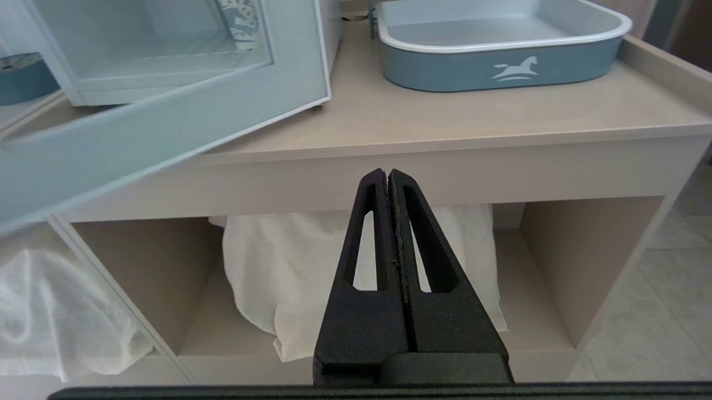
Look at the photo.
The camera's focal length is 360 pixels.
In the depth comparison of the point at (87, 225) and the point at (546, 246), the closer one is the point at (87, 225).
Relative to the camera, the point at (551, 173) sits at a depth of 431 millimetres.
Between the point at (519, 366) and the point at (292, 115), the object deeper in the scene is the point at (519, 366).
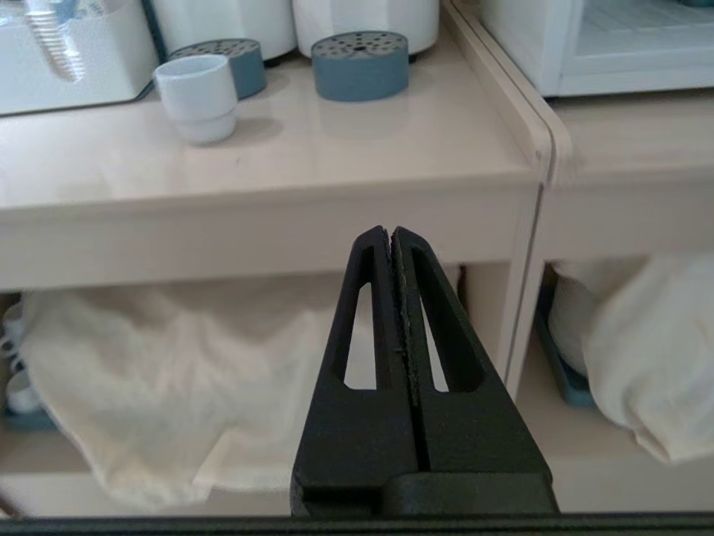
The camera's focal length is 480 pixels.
Relative to the camera, the point at (12, 330) sits at a depth of 798 millimetres.
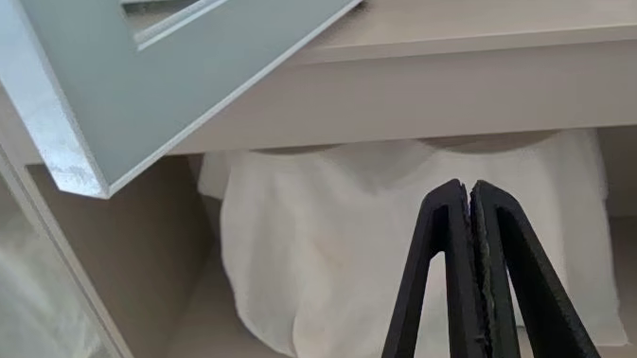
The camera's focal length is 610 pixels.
Relative to the camera, the point at (583, 140) sits at a depth of 739 millimetres.
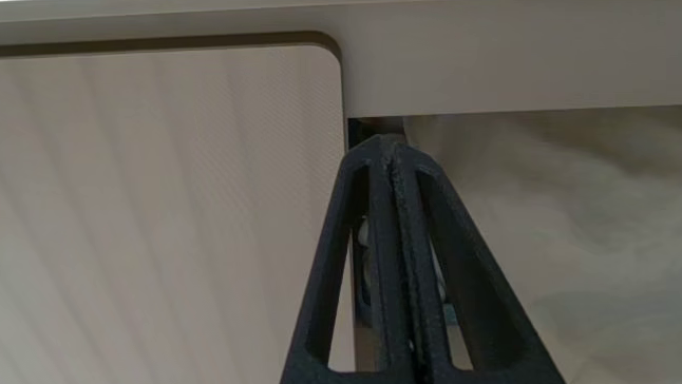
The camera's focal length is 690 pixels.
Relative to the camera, the point at (389, 41) sits at a depth of 424 millimetres.
